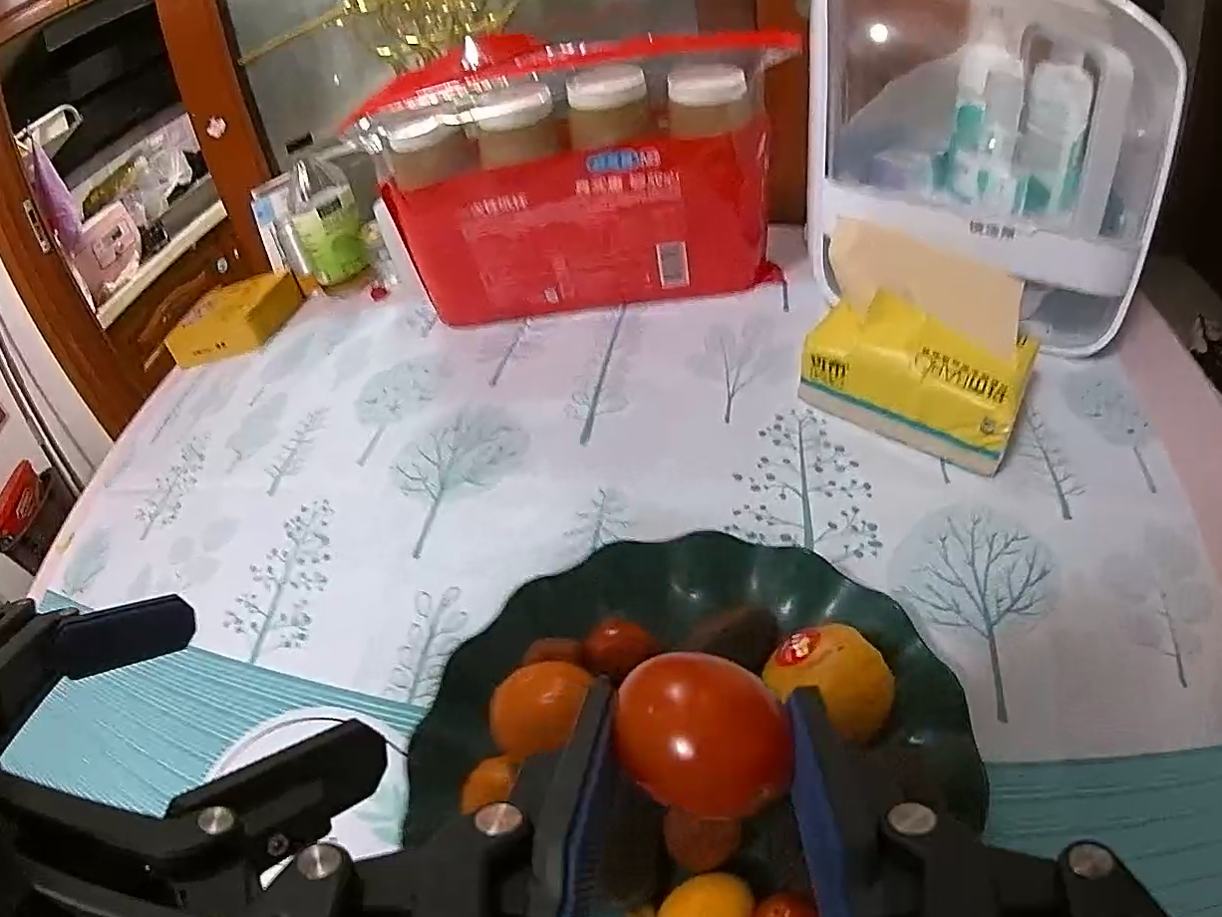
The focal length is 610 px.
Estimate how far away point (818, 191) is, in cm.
35.6
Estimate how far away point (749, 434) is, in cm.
36.6
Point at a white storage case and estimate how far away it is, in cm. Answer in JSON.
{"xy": [989, 149], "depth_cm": 32.1}
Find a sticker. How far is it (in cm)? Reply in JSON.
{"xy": [799, 648], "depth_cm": 22.4}
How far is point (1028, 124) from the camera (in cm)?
32.0
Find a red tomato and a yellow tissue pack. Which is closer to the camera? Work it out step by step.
Red tomato: at (705, 734), depth ≈ 10.1 cm
Yellow tissue pack: at (919, 378), depth ≈ 31.7 cm
Compare the depths: 10.1 < 31.7
Closer to the camera: red tomato
